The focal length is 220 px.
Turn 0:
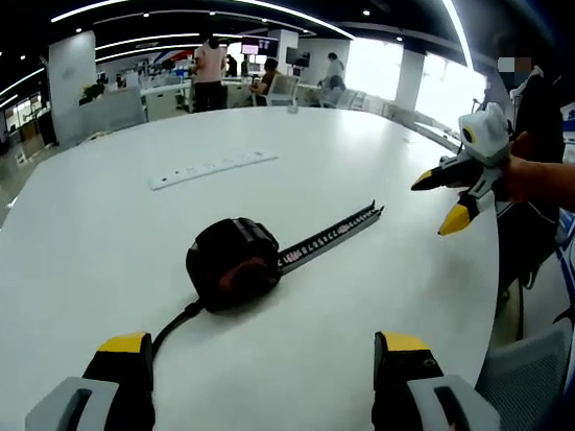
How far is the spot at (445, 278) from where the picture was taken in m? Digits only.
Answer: 0.262
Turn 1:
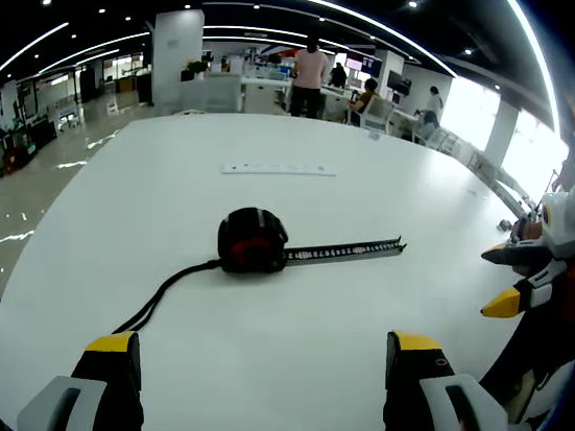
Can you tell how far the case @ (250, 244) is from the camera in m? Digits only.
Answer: 0.260
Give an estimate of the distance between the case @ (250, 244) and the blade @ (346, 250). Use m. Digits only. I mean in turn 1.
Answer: 0.168
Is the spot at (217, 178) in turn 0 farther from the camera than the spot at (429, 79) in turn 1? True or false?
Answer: false
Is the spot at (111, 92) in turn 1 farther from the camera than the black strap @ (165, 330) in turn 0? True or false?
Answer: true
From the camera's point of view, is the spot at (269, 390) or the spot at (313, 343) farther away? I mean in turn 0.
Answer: spot at (313, 343)
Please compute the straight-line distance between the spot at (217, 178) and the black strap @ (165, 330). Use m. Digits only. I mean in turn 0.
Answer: 0.288
